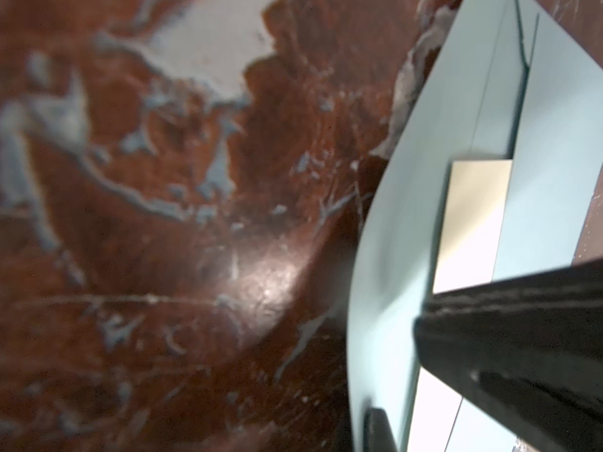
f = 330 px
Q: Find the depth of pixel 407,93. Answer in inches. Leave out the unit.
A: 2.8
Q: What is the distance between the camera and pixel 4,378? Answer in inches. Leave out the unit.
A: 2.1
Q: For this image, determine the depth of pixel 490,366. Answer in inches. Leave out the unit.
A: 2.2
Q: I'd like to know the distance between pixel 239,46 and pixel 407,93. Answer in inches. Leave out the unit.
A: 1.5
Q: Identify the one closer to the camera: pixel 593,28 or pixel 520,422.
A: pixel 520,422
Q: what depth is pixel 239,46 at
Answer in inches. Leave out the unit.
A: 2.1
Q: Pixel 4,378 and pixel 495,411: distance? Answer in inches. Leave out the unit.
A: 3.3
